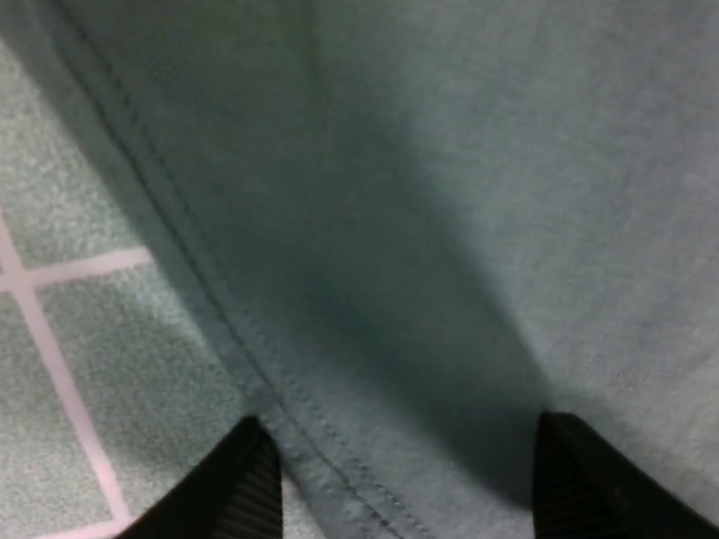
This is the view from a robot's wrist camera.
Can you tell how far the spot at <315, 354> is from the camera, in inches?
I'd say 4.3 in.
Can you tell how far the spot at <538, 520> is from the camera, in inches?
I'd say 4.4 in.
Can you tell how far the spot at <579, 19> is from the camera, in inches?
I'd say 3.7 in.
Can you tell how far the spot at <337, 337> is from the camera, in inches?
I'd say 4.3 in.
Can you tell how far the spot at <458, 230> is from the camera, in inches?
I'd say 4.1 in.
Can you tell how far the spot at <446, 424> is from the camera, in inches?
I'd say 4.8 in.
